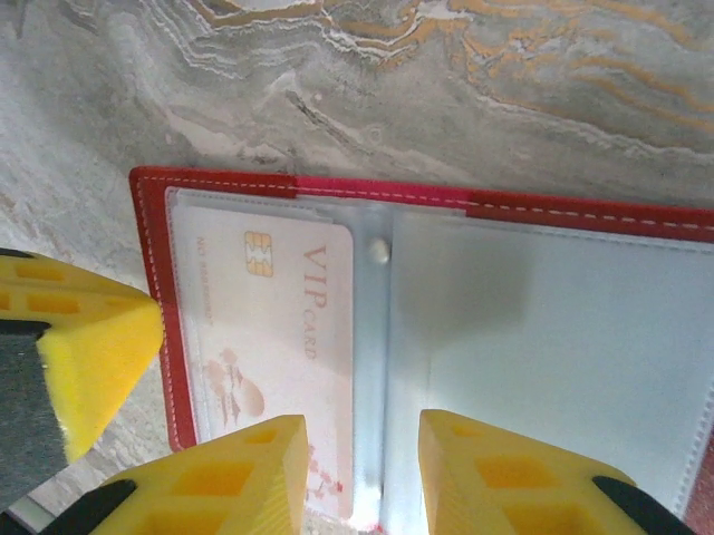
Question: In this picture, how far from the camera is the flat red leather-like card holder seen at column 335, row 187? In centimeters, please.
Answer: 10.5 cm

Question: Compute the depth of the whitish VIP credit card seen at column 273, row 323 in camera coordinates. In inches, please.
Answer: 4.8 in

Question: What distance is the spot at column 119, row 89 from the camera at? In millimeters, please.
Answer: 132 mm

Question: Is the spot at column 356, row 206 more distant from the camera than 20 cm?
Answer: no

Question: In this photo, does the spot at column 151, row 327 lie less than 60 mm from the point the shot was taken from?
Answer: no

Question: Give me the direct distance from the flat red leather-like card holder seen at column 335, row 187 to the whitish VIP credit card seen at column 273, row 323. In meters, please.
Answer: 0.042 m

